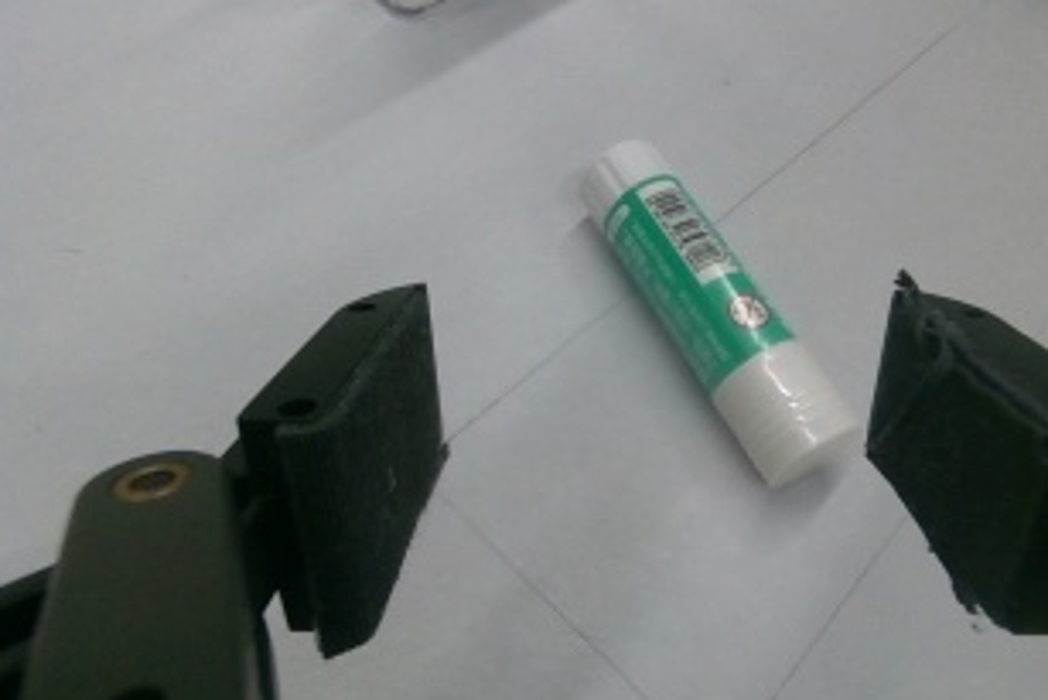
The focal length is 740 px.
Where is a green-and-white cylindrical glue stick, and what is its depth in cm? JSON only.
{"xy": [780, 404], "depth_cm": 16.8}
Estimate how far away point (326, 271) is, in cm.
19.2
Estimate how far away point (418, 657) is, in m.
0.15
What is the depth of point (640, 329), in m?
0.20
